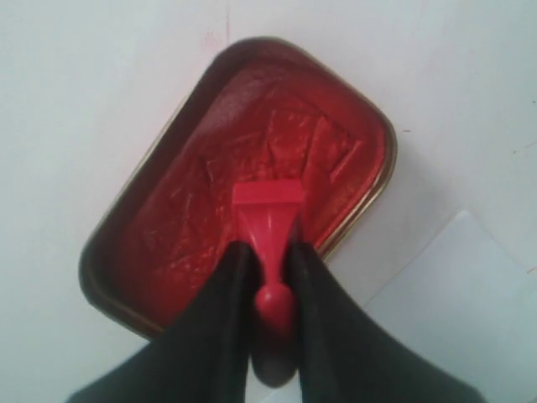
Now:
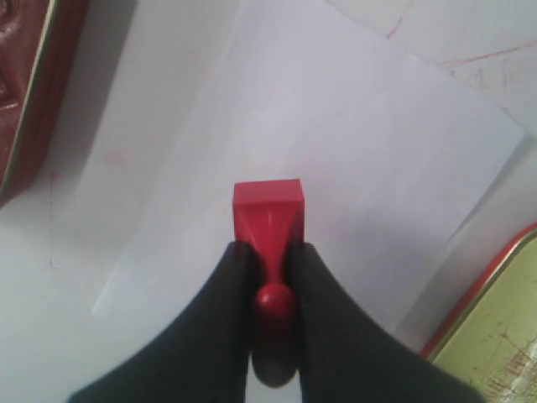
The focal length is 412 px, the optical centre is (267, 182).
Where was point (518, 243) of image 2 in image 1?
out of view
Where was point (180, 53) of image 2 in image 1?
[384, 257]
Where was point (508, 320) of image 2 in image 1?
out of view
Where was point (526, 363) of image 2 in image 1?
out of view
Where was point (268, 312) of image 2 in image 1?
moved
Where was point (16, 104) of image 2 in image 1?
hidden
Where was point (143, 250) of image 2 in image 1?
hidden
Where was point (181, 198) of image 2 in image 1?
hidden
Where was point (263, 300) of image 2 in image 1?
moved
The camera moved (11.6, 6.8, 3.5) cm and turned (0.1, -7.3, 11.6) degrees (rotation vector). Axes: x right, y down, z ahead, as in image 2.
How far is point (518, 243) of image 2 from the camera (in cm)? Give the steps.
Same point in image 1: out of view, so can't triangulate
Depth by eye: about 16.1 cm
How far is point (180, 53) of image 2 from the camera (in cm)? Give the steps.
Same point in image 1: (384, 257)
Lens distortion: small
Corrected for the turn = (384, 257) rotated by (-0.1, 7.3, -11.6) degrees = (457, 230)
Shift in x = 457 - 180 = 277 px
Pixels from centre = 457 - 267 = 190 px
Depth = (focal length * move right - pixels from centre * move ahead) / shift = (412 * 11.6 - 190 * 3.5) / 277 = (4779.2 - 665) / 277 = 4114.2 / 277 = 14.9 cm
